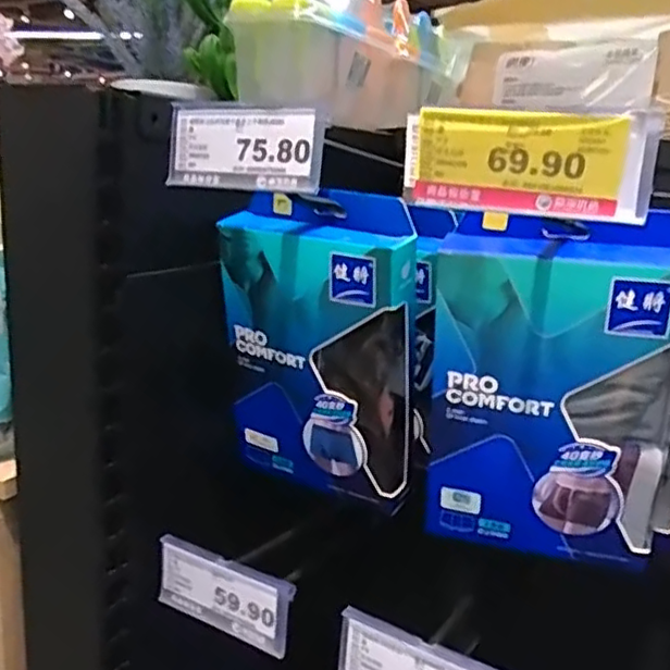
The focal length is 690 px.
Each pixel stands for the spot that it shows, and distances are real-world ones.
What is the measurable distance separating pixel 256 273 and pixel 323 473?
0.150 metres

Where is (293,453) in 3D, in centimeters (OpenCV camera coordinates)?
(-3.0, 8.5, 50.0)

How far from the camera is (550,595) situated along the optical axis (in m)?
0.661

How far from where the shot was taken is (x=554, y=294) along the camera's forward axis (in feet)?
1.204

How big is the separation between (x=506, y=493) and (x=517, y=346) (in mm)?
98

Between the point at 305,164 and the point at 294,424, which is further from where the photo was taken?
the point at 294,424

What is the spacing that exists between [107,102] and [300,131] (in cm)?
11.7

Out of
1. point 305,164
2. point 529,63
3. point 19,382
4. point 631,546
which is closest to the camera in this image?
point 305,164

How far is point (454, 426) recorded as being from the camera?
417 mm

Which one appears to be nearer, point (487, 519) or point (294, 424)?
point (487, 519)

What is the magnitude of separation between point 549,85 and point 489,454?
17.07 inches

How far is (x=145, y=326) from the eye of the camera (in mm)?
435

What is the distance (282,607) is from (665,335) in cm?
26.2

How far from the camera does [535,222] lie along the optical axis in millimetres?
391

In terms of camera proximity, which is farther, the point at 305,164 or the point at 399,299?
the point at 399,299

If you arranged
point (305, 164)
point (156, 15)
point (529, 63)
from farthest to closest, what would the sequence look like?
1. point (529, 63)
2. point (156, 15)
3. point (305, 164)

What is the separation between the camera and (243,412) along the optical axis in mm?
506

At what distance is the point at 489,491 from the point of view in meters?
0.426

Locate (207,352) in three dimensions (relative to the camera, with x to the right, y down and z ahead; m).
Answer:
(-0.088, 0.012, 0.480)

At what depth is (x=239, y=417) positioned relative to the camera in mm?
507

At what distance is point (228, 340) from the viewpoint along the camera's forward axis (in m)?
0.488

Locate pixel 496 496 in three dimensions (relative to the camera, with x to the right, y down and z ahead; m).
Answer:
(0.099, 0.099, 0.426)

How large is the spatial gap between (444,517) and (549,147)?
9.63 inches
